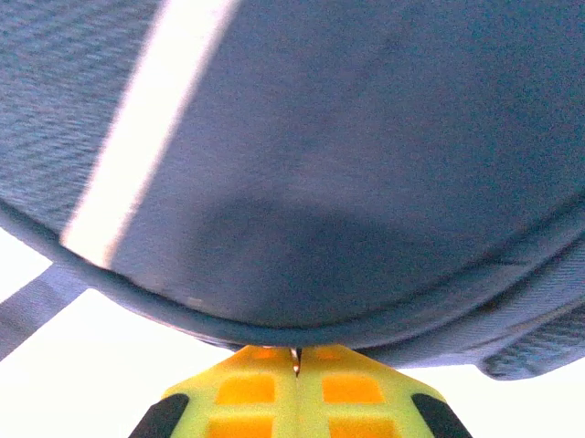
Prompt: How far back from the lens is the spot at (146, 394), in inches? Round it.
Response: Maybe 8 in.

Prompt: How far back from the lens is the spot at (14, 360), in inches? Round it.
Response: Maybe 8 in.

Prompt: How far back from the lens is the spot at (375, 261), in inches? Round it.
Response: Maybe 3 in.

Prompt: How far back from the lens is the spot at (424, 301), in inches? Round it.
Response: Maybe 3 in.

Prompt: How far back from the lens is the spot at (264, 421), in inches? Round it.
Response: Maybe 2 in.

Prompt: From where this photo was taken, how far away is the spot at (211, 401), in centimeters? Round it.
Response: That's 6 cm.

